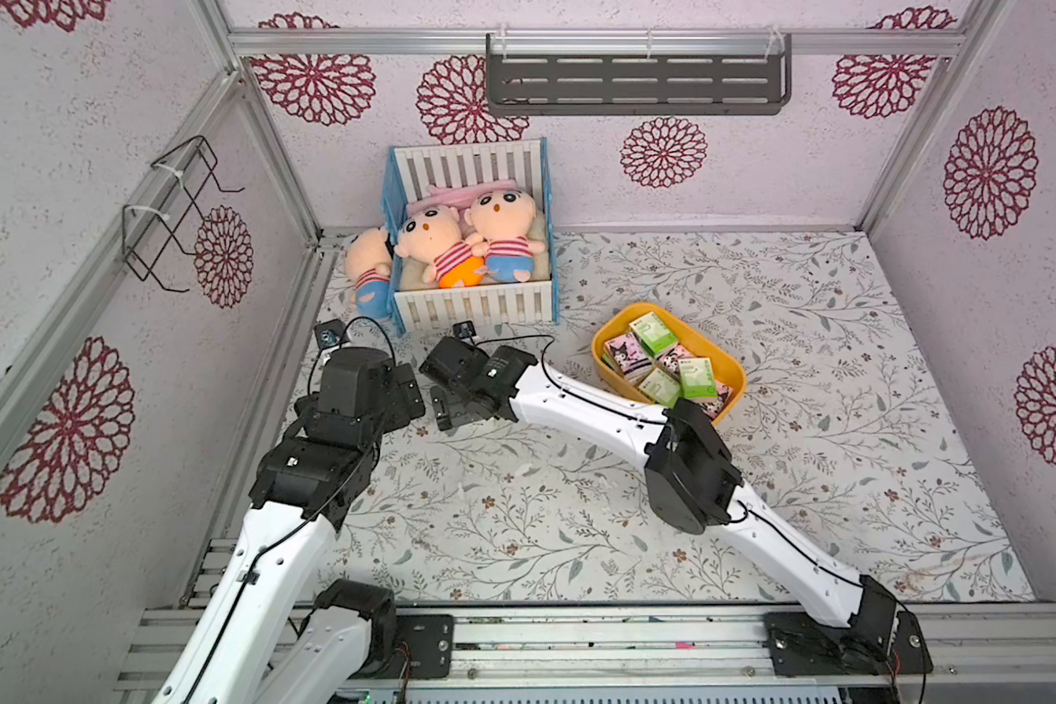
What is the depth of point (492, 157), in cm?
111.6
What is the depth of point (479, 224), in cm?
105.8
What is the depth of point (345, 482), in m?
0.513
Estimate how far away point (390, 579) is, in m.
0.812
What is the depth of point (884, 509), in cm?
87.4
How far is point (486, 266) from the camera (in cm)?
104.9
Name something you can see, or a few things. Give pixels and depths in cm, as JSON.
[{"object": "blue white toy crib", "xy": [413, 166], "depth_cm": 111.3}, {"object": "plush doll blue shorts", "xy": [501, 222], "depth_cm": 105.0}, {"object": "plush doll outside crib", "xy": [367, 260], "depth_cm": 108.3}, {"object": "pink pillow in crib", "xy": [459, 198], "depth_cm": 115.3}, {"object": "aluminium base rail", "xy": [499, 647], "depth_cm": 77.0}, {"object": "plush doll orange shorts", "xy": [455, 257], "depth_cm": 104.7}]
